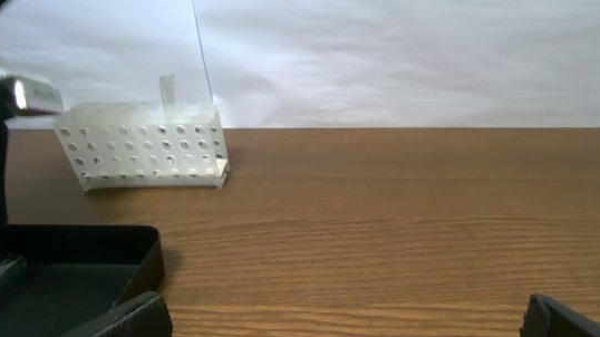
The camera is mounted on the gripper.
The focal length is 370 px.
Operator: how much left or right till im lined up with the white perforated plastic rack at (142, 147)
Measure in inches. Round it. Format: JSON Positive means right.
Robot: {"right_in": -11}
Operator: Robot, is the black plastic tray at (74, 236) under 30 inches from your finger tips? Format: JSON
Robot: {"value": true}
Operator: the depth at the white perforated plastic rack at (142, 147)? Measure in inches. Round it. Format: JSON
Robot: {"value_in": 17}
